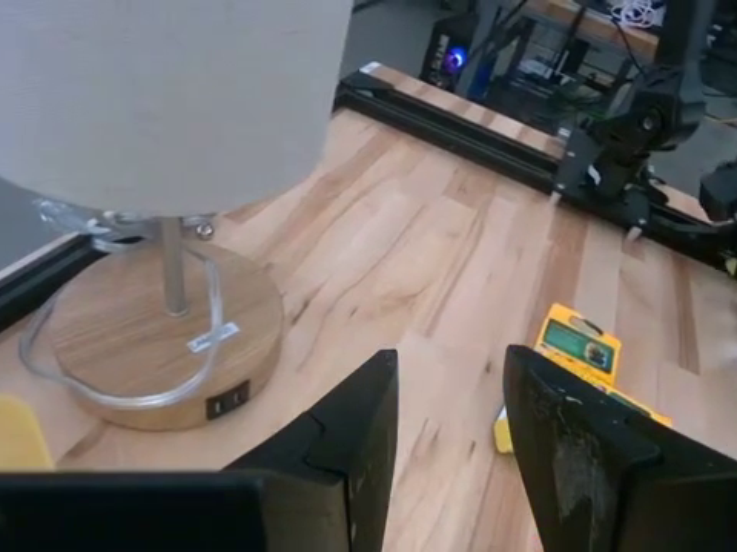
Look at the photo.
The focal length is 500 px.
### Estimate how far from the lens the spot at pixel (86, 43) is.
0.157 m

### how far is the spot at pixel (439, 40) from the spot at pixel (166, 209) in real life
2.458 m

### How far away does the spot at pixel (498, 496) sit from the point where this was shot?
0.323 m

